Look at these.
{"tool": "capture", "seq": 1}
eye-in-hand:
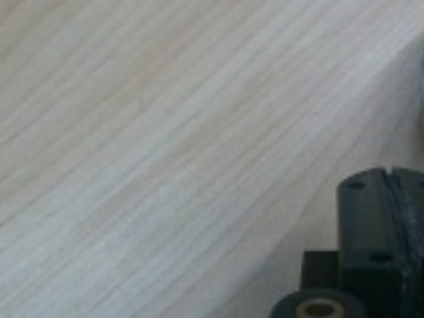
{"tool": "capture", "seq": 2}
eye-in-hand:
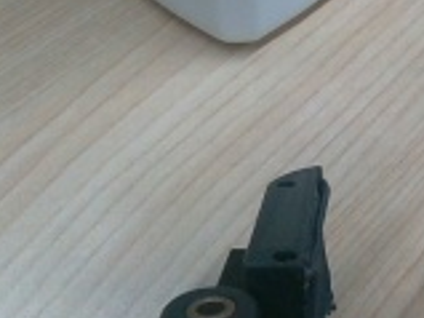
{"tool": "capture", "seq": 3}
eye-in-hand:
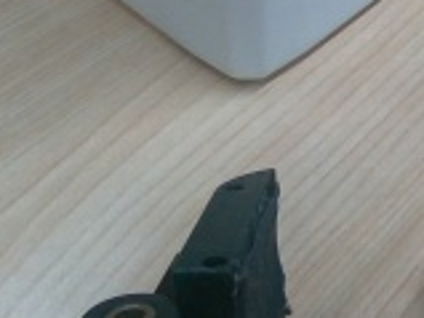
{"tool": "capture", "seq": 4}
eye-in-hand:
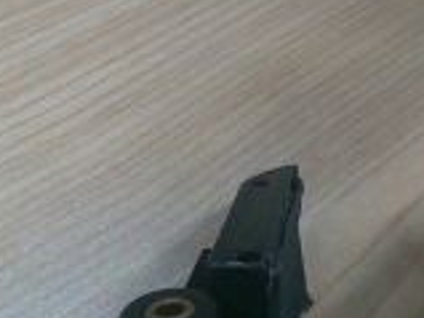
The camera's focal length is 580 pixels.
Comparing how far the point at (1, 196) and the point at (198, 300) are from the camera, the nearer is the point at (198, 300).
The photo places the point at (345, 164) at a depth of twelve centimetres.
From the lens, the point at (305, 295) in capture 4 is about ten centimetres away.
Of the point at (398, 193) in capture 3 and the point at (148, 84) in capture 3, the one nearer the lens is the point at (398, 193) in capture 3.
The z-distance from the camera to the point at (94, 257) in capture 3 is seventeen centimetres.
